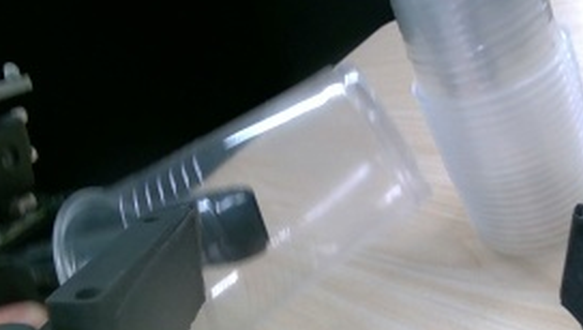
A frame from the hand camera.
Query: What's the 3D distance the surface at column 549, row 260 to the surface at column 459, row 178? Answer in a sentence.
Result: Between the surface at column 549, row 260 and the surface at column 459, row 178, the distance is 58 mm.
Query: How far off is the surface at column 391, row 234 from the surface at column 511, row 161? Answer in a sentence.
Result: The distance separating the surface at column 511, row 161 and the surface at column 391, row 234 is roughly 112 mm.
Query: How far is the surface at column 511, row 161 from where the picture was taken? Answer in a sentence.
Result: Measured from the camera, the surface at column 511, row 161 is 193 mm away.
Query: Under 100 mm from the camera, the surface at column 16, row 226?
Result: No
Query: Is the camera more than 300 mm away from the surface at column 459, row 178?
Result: No
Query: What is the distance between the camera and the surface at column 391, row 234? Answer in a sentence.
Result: The camera's distance to the surface at column 391, row 234 comes out to 290 mm.
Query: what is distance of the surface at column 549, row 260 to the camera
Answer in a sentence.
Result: The camera is separated from the surface at column 549, row 260 by 210 mm.
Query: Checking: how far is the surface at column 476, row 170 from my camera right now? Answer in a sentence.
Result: The surface at column 476, row 170 sits 208 mm from the camera.
